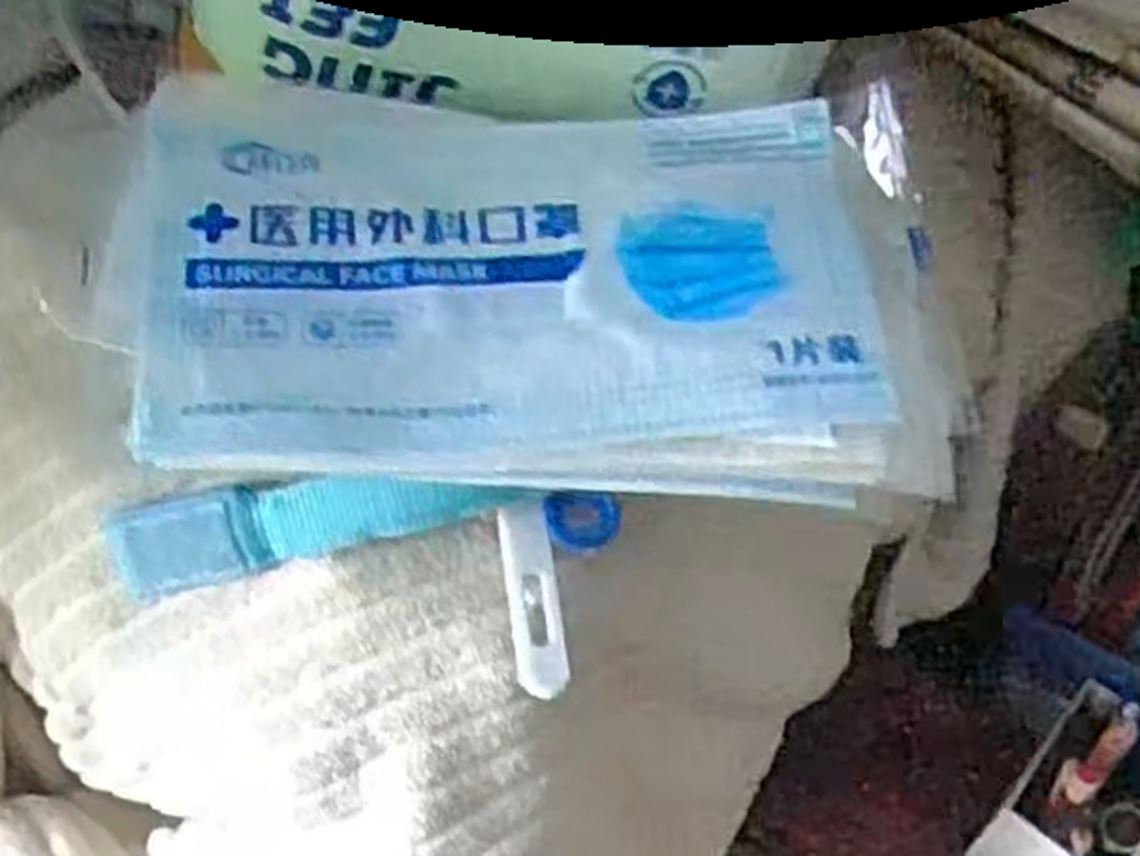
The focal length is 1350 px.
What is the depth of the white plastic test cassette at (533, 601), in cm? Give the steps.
Endpoints: (521, 502), (545, 699)
Real span ≈ 5.0 cm
Apparent span = √((545 - 521)² + (699 - 502)²) = 198 px
Depth = focal length × real span / apparent span = 1350 × 5.0 / 198 = 34.1 cm
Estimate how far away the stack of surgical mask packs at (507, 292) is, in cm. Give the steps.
Endpoints: (61, 314), (946, 355)
Real span ≈ 21.4 cm
Apparent span = √((946 - 61)² + (355 - 314)²) = 886 px
Depth = focal length × real span / apparent span = 1350 × 21.4 / 886 = 32.6 cm
